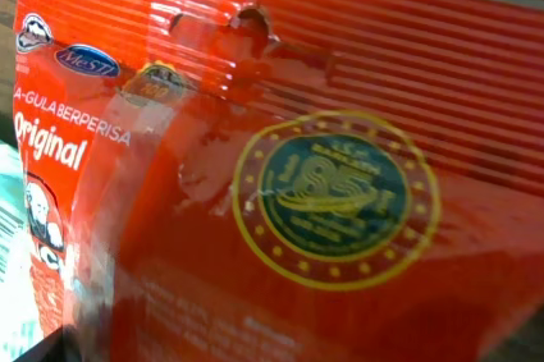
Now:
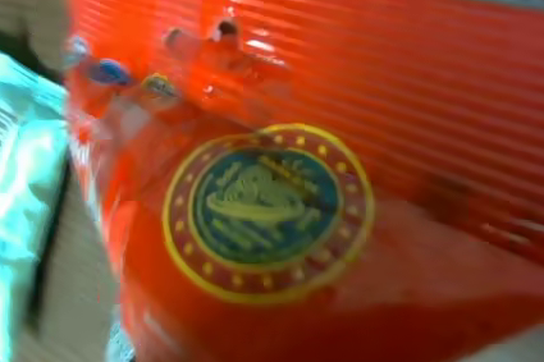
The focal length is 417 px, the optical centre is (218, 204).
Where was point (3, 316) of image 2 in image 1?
out of view
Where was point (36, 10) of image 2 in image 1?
hidden
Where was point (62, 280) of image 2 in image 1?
out of view
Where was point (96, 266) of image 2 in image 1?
out of view
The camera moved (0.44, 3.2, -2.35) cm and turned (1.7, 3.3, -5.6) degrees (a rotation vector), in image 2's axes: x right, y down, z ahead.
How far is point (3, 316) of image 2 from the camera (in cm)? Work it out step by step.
Match in image 1: out of view, so can't triangulate
Depth by eye ≈ 17.1 cm
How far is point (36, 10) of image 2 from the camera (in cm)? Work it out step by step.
Match in image 1: hidden, so can't triangulate
Depth by eye ≈ 15.1 cm
